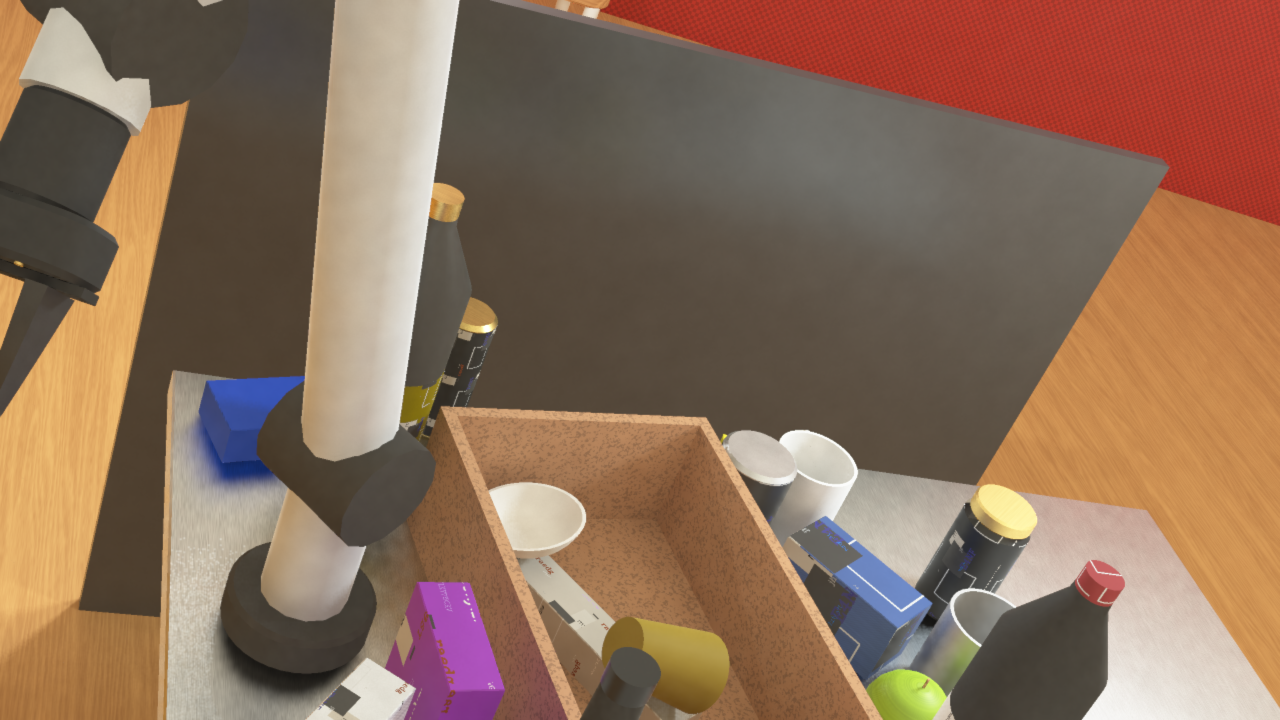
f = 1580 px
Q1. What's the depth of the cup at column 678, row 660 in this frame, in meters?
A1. 1.19

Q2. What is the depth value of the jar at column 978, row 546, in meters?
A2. 1.47

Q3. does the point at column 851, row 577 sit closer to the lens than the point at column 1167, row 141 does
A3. yep

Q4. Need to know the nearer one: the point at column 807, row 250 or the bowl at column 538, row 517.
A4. bowl at column 538, row 517

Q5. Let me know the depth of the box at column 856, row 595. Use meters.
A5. 1.40

